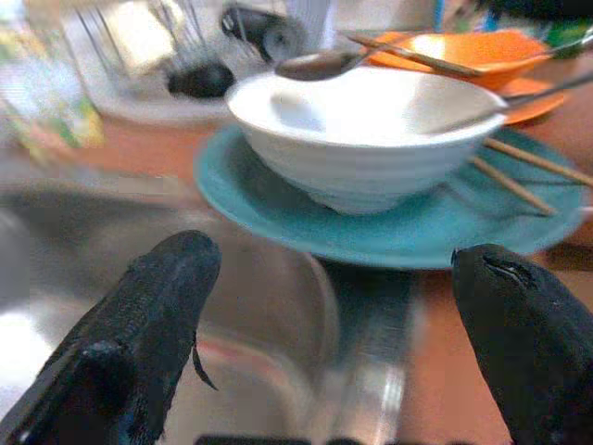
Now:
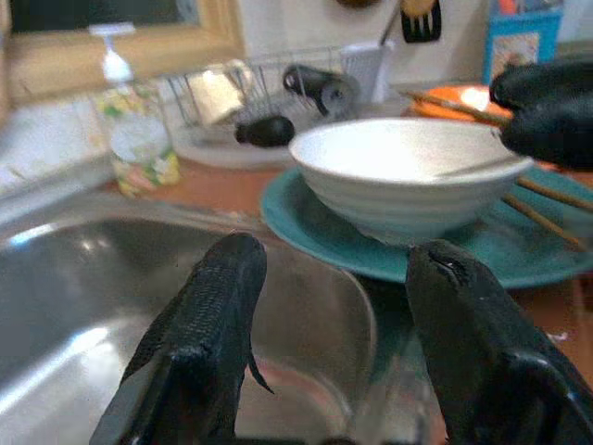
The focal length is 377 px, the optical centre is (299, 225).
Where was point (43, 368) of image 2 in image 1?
out of view
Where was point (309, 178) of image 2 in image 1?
[253, 139]
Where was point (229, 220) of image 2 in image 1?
[160, 188]
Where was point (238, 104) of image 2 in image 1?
[168, 49]
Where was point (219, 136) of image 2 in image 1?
[146, 87]
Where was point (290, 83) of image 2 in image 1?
[228, 26]
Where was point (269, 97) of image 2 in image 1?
[204, 42]
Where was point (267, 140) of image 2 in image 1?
[204, 92]
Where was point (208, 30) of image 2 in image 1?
out of view
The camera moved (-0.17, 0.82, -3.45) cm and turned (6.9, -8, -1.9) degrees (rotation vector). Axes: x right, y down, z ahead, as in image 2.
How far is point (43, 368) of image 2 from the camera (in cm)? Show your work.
Same point in image 1: out of view, so can't triangulate
Depth ≈ 38.5 cm
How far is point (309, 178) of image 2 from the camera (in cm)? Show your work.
Same point in image 1: (253, 139)
Lens distortion: small
Corrected for the turn = (253, 139) rotated by (-6.9, 8, 1.9) degrees = (308, 186)
Parallax in y = 186 - 178 = 8 px, too small to triangulate
Depth ≈ 23.3 cm
